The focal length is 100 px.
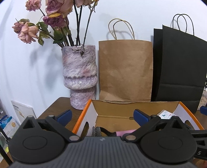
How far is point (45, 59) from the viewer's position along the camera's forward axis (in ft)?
1.45

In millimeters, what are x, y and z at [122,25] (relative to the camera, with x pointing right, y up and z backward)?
(80, 247, -330)

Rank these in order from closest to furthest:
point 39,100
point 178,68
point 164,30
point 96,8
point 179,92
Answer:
1. point 164,30
2. point 178,68
3. point 179,92
4. point 96,8
5. point 39,100

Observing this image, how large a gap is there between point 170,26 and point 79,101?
0.50m

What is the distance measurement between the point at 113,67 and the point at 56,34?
240 millimetres

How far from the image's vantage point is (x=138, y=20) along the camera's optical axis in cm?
30.9

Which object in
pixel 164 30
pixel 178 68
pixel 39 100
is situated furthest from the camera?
pixel 39 100

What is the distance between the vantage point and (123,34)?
34.3cm

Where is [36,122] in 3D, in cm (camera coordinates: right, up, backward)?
(-6.2, -3.4, -7.1)

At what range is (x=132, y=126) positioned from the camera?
11.00 inches

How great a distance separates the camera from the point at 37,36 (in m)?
0.23

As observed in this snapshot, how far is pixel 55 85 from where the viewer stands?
485mm

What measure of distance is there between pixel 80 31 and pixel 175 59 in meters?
0.39

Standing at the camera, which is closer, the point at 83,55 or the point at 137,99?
the point at 83,55

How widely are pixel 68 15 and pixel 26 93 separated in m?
0.61

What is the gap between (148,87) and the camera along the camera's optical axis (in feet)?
1.07

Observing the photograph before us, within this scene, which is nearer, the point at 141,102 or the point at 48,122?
the point at 48,122

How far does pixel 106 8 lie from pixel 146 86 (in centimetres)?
35.9

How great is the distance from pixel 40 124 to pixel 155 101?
1.105ft

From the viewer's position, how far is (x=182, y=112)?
0.23m

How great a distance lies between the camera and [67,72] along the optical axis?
0.30 m

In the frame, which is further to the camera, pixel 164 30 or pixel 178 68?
pixel 178 68

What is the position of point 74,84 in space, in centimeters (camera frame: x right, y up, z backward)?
(-9.5, 0.4, -31.1)
